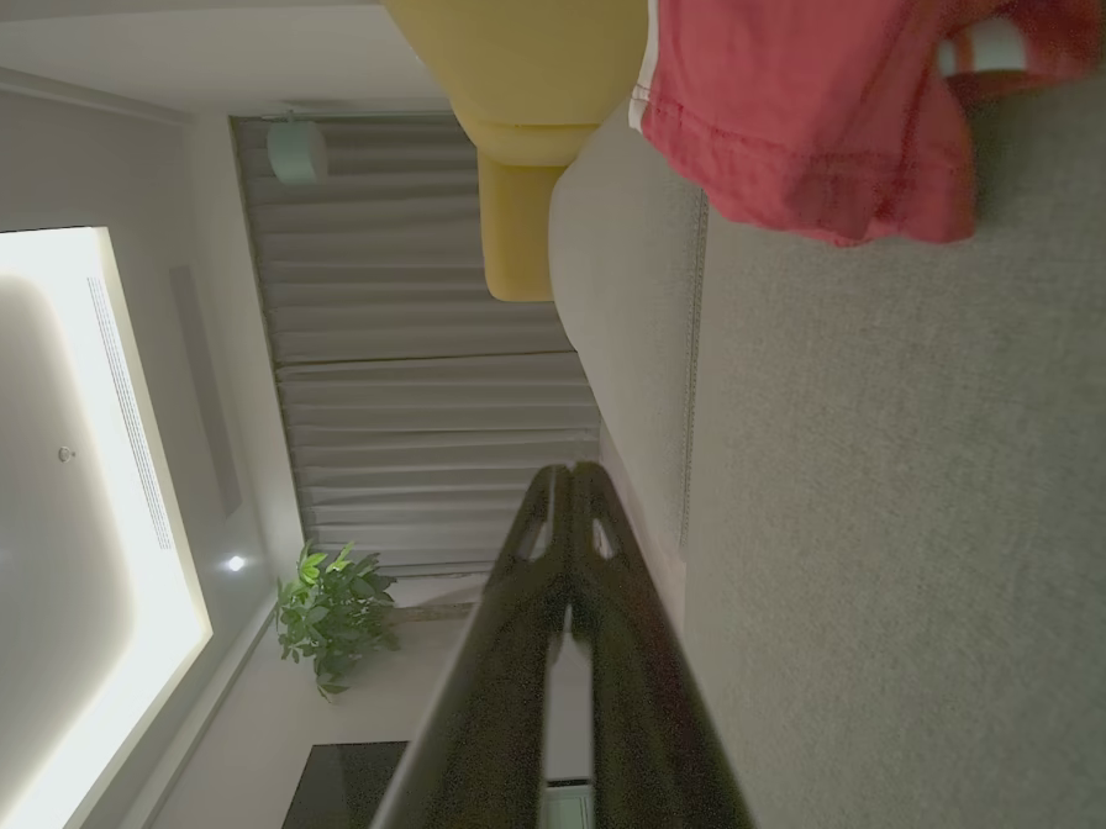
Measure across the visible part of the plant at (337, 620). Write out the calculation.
Actual span ~ 60.2 cm
Edges: (281, 624), (387, 618)
Span in the image = sqrt((387 - 281)**2 + (624 - 618)**2) = 106 px
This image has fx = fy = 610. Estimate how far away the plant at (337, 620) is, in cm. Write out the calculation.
Depth = focal length * actual span / span in the image = 610 * 60.2 / 106 = 346.4 cm
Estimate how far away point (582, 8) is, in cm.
59.9
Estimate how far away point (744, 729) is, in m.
0.309
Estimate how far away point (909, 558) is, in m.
0.179
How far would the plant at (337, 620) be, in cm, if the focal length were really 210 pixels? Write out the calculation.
Depth = focal length * actual span / span in the image = 210 * 60.2 / 106 = 119.3 cm
